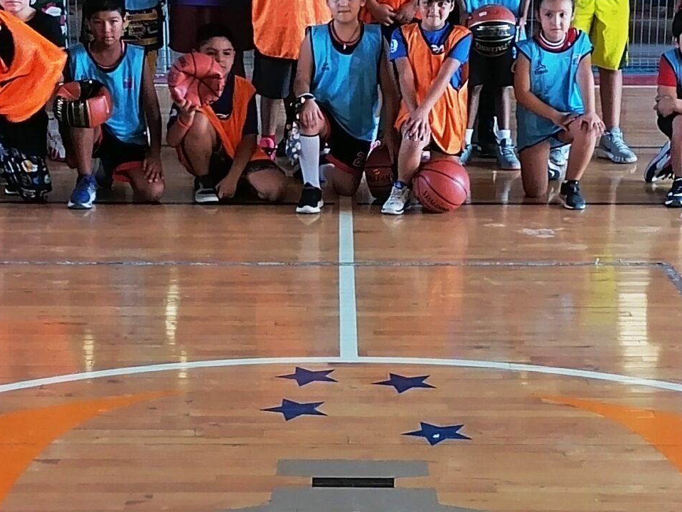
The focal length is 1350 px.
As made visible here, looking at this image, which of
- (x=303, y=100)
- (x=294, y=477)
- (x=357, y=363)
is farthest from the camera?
(x=303, y=100)

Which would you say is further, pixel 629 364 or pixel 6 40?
pixel 6 40

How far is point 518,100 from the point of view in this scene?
18.9 feet

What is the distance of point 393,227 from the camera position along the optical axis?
18.0ft

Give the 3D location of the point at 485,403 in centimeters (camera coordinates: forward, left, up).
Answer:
(372, -39, -40)

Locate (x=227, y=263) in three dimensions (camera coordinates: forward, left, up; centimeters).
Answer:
(498, 42, -3)

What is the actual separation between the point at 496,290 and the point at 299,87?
1410 millimetres

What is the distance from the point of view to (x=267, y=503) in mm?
3125

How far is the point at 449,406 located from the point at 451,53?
7.31 feet

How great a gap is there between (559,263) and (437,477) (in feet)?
6.28

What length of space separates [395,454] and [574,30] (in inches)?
114

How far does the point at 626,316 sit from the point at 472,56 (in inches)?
75.8

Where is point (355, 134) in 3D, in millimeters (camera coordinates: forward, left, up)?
(5759, -60, 519)

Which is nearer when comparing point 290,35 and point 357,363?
point 357,363

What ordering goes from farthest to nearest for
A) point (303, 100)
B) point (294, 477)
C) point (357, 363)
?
point (303, 100) → point (357, 363) → point (294, 477)

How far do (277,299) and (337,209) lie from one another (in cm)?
126

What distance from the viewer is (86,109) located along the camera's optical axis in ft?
18.4

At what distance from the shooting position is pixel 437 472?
3289 mm

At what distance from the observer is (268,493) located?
10.4 ft

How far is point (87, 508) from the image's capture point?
3.09 meters

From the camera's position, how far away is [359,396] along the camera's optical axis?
376 centimetres

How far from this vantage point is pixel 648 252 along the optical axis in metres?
5.17

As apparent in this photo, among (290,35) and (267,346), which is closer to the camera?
(267,346)
